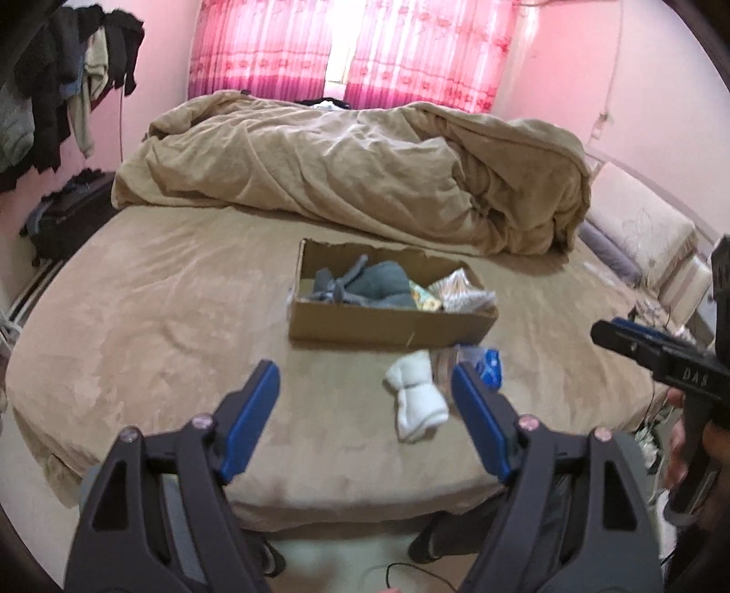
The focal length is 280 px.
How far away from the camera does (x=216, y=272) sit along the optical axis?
0.383 metres

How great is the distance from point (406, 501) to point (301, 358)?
0.200 meters

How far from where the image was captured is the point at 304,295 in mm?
376

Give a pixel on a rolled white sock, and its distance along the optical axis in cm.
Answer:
(415,402), 26.5 cm

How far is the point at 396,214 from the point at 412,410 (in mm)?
391

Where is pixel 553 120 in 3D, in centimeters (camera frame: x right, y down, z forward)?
(167.8, -153.6, 167.0)

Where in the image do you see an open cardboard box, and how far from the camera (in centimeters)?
[388,326], 31.6 centimeters

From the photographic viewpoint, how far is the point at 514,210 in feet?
1.871

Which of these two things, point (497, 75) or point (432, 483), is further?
point (497, 75)

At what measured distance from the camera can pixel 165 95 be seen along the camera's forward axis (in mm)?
1533

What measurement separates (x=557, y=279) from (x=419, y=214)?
45.7cm

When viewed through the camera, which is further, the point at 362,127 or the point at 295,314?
the point at 362,127

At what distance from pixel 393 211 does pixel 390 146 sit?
0.489 feet

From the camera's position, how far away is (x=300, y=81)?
6.719 feet

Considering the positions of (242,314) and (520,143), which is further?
(520,143)

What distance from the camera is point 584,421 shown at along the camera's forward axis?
0.999 feet

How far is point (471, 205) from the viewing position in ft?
1.920

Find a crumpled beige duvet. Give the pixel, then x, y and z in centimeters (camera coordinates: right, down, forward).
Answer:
(365, 174), at (0.6, -23.6, 51.3)

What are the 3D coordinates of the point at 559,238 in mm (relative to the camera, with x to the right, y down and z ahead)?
(663, -190, 760)

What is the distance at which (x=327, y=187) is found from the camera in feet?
1.713
